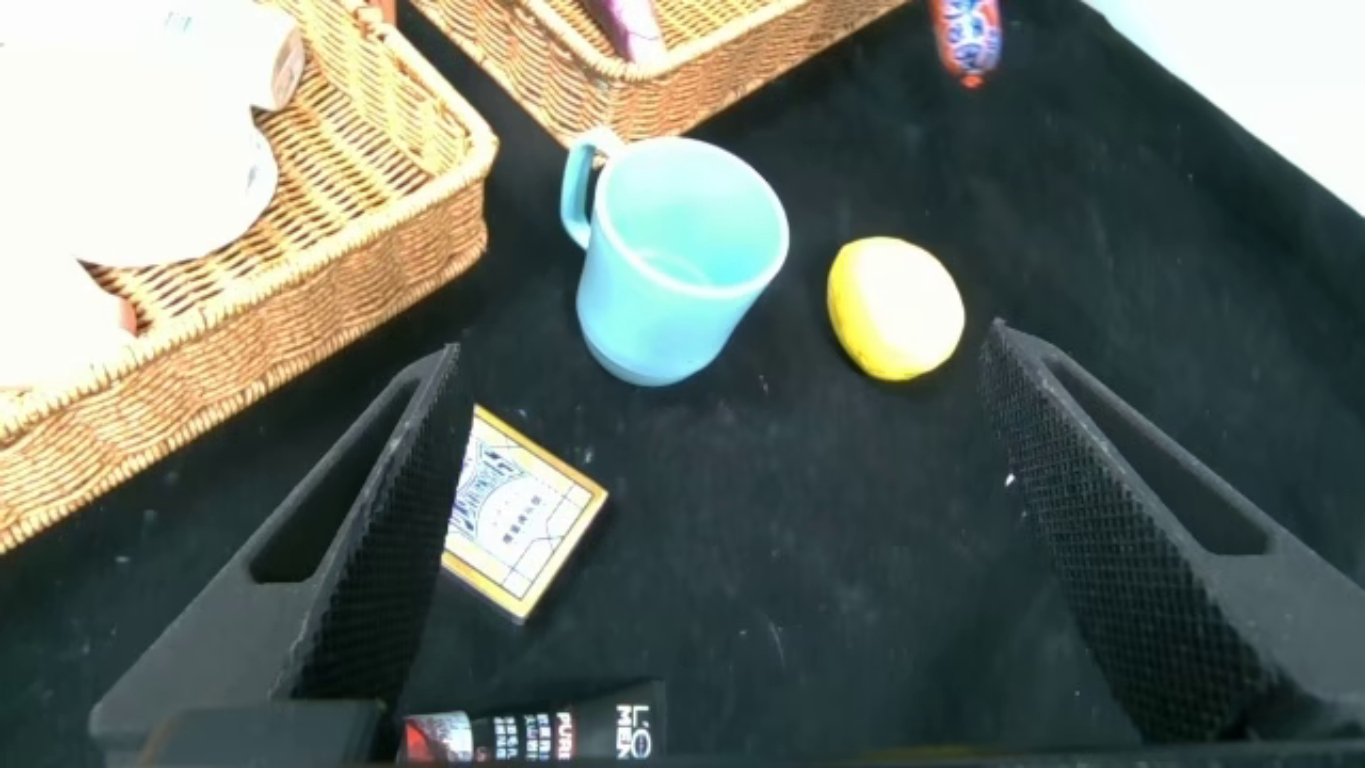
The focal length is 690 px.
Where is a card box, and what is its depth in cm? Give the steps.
Location: (512, 530)
Edge pixels: (459, 577), (543, 451)
Size in the image = √((543 − 459)² + (577 − 451)²) = 151 px
True size ≈ 6.0 cm
Distance = focal length × true size / size in the image = 690 × 6.0 / 151 = 27.4 cm
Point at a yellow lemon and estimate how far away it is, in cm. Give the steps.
Location: (892, 310)
Edge pixels: (895, 240), (895, 380)
Size in the image = 380 − 240 = 140 px
True size ≈ 7.3 cm
Distance = focal length × true size / size in the image = 690 × 7.3 / 140 = 36.0 cm
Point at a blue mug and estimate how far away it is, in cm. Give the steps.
Location: (672, 254)
Edge pixels: (675, 137), (675, 382)
Size in the image = 382 − 137 = 245 px
True size ≈ 11.0 cm
Distance = focal length × true size / size in the image = 690 × 11.0 / 245 = 31.0 cm
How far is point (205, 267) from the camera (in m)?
0.302
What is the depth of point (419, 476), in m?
0.097
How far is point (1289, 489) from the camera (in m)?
0.413
